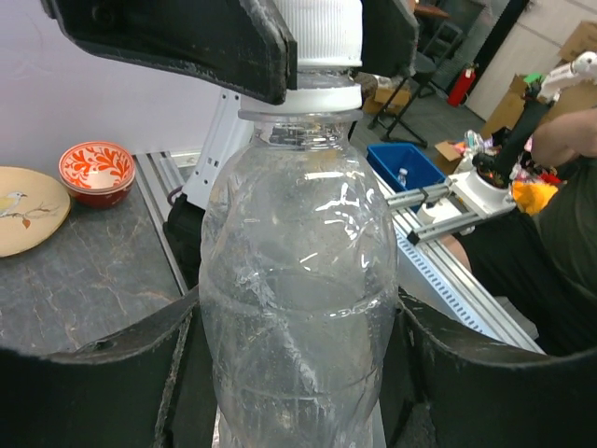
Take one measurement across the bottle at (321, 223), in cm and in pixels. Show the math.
Actual span ≈ 5.1 cm
Edge pixels: (203, 223), (392, 223)
Span in the image = 392 - 203 = 189 px
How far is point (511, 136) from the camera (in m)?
0.91
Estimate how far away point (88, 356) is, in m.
0.06
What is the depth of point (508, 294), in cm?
94.5
